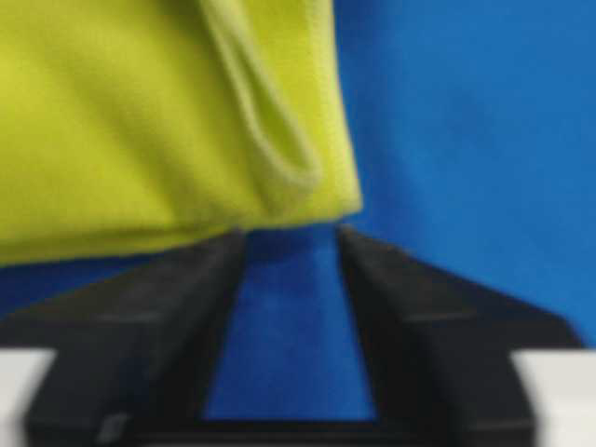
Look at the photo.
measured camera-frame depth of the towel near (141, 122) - 6in
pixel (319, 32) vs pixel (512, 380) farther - pixel (319, 32)
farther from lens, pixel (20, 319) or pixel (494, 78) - pixel (494, 78)
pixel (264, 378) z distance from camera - 7in
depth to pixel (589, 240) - 6in
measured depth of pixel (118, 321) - 4in
